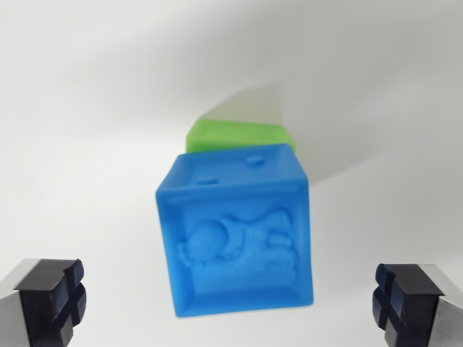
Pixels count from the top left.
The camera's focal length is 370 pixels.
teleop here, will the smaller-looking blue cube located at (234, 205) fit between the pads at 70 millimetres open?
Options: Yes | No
Yes
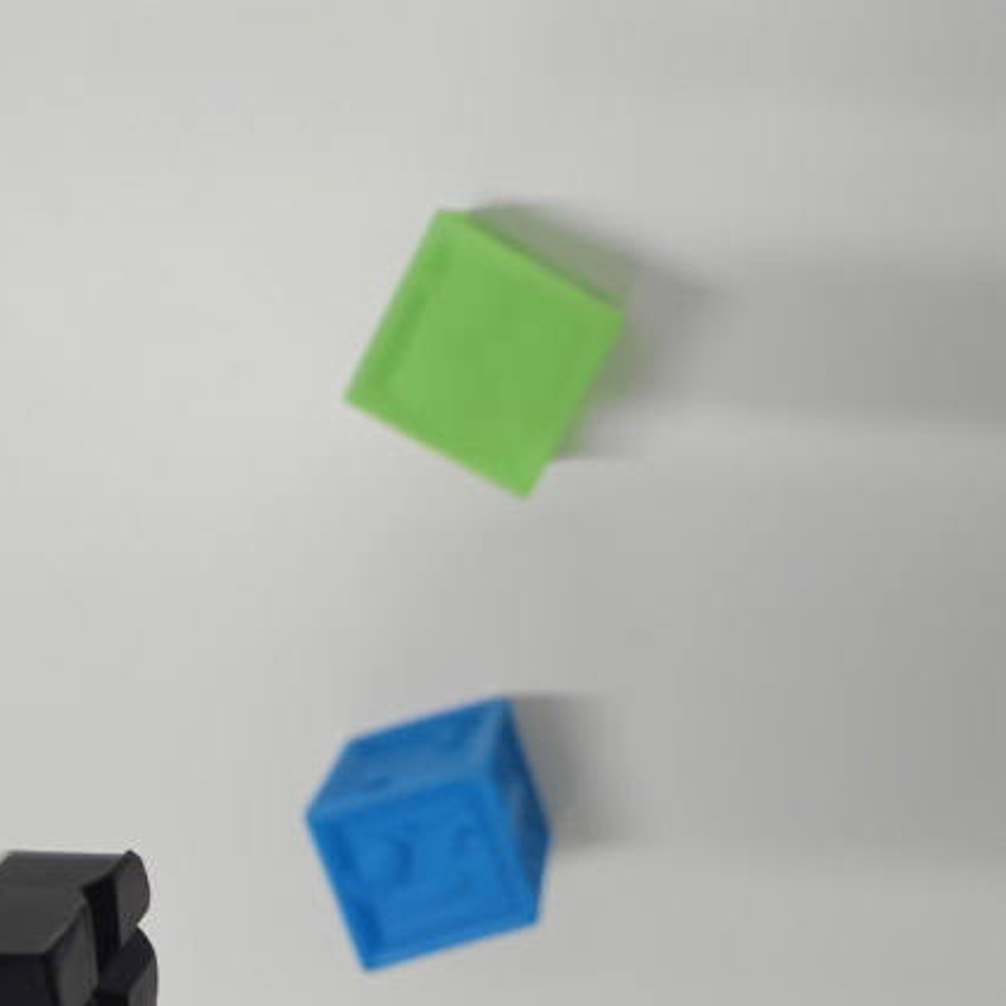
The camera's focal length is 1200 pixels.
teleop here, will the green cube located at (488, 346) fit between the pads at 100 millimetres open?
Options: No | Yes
Yes
